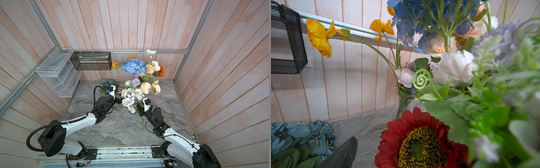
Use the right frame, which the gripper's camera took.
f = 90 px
Input: Sideways move to line up with the orange poppies at (318, 36), please. In mm, please.
Output: 157 to the left
Input: To center the gripper's aim on the orange poppies at (318, 36), which vertical direction in the camera picture?
Output: up
Input: What's the along-axis gap between the gripper tips and the orange poppies at (318, 36) (mm)? Digits only.
Output: 141
